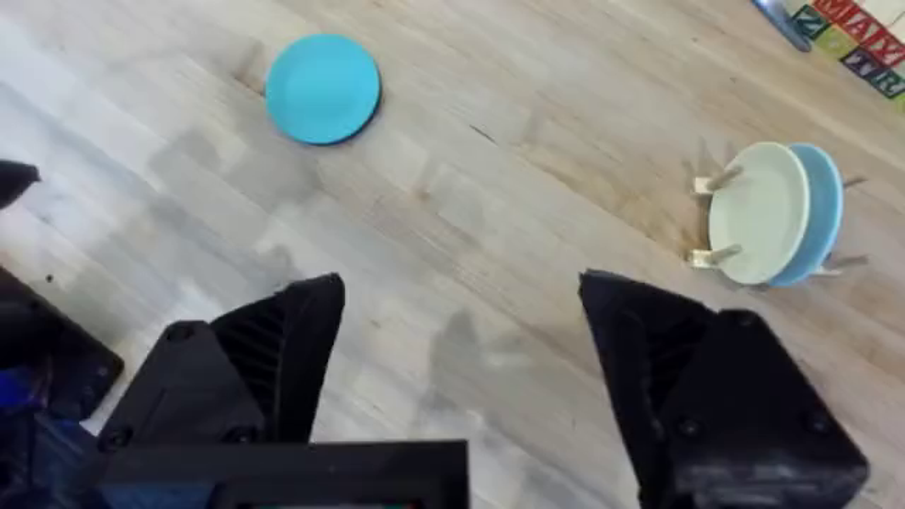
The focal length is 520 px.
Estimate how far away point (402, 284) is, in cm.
49.3
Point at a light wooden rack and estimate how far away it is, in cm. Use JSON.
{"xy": [703, 259], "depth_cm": 46.4}
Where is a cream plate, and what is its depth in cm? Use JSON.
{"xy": [757, 212], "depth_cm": 41.1}
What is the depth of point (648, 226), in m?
0.486
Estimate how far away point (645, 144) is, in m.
0.497
